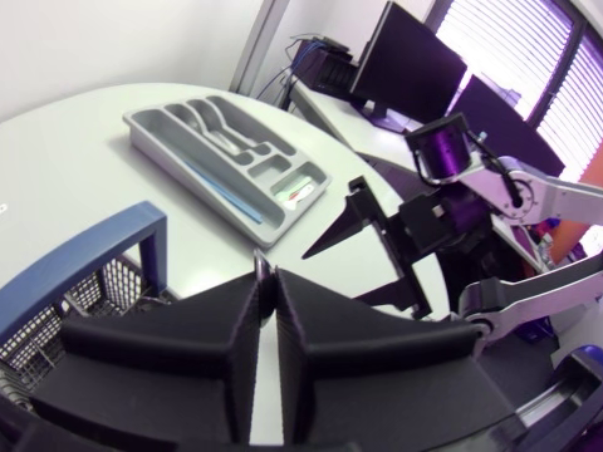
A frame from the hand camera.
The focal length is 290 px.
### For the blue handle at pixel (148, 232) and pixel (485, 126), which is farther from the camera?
Pixel (485, 126)

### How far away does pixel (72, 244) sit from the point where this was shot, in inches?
Roughly 3.6 in

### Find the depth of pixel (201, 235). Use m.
Roughly 0.396 m

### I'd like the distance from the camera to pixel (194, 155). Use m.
Roughly 0.488 m

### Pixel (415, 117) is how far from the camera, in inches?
Roughly 51.9 in

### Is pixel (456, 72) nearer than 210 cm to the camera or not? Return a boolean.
True

